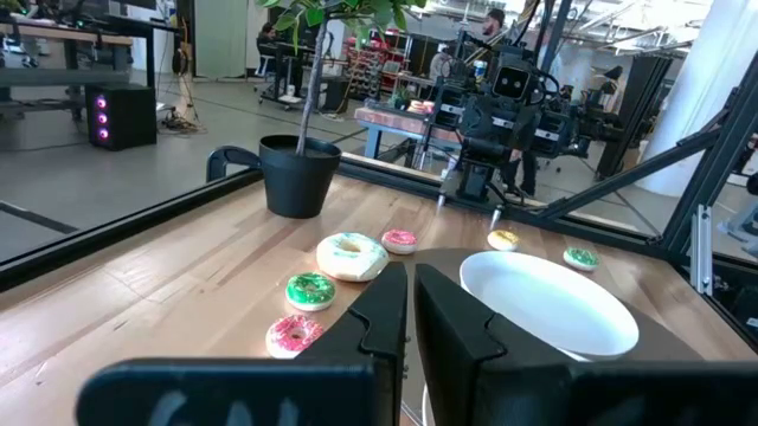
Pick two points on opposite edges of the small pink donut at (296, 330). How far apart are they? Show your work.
Actual size ≈ 4.4 cm
Edges: (270, 353), (308, 319)
Size in the image = √((308 - 270)² + (353 - 319)²) = 51 px
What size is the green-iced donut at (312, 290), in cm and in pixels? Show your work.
Actual size ≈ 4.6 cm
Edges: (287, 292), (334, 292)
Size in the image = 334 - 287 = 47 px
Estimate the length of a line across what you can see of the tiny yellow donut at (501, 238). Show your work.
Actual size ≈ 5.1 cm
Edges: (488, 240), (519, 240)
Size in the image = 519 - 488 = 31 px
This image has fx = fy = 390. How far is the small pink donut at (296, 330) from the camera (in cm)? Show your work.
Distance from the camera = focal length · actual size / size in the image = 390 · 4.4 / 51 = 33.6 cm
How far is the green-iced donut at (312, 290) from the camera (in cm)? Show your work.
Distance from the camera = focal length · actual size / size in the image = 390 · 4.6 / 47 = 38.2 cm
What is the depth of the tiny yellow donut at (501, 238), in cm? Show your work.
Distance from the camera = focal length · actual size / size in the image = 390 · 5.1 / 31 = 64.2 cm
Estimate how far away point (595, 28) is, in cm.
387.4
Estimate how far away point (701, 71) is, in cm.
292.5
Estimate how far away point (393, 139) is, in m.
2.21
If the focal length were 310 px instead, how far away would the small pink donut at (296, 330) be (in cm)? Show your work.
Distance from the camera = focal length · actual size / size in the image = 310 · 4.4 / 51 = 26.7 cm
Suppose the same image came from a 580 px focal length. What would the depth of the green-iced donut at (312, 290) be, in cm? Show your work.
Distance from the camera = focal length · actual size / size in the image = 580 · 4.6 / 47 = 56.8 cm
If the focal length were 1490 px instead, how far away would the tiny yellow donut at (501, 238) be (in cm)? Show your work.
Distance from the camera = focal length · actual size / size in the image = 1490 · 5.1 / 31 = 245.1 cm
